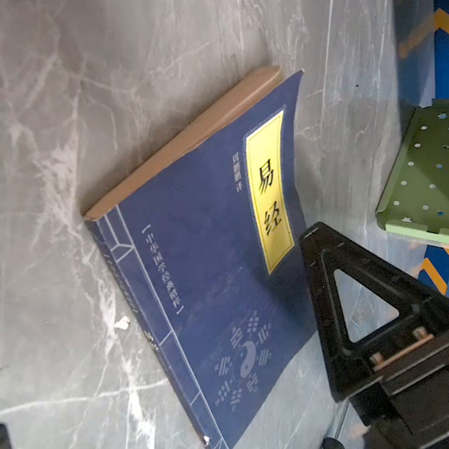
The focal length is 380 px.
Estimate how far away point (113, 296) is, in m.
0.159
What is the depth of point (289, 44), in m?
0.230
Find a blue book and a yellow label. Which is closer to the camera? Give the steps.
Blue book: pixel (198, 227), depth ≈ 17.7 cm
Yellow label: pixel (262, 142), depth ≈ 19.8 cm
Comparison: 17.7 < 19.8
Closer to the camera: blue book
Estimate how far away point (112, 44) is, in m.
0.137
